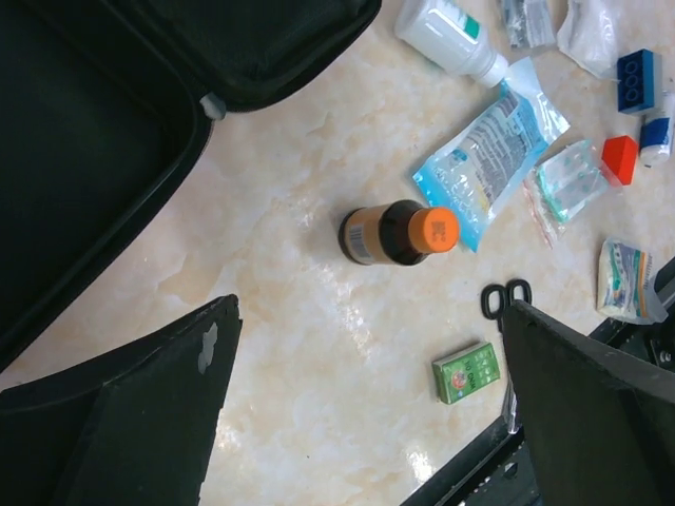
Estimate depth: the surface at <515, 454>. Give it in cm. 43.0 centimetres.
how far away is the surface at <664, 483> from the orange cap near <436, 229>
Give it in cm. 21.5 centimetres.
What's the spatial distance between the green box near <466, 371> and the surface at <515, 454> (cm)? 12.2 centimetres.
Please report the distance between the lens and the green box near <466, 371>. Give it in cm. 38.4 centimetres.
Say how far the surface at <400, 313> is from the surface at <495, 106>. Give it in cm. 20.3 centimetres.
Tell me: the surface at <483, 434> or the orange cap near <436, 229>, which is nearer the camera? The orange cap near <436, 229>.
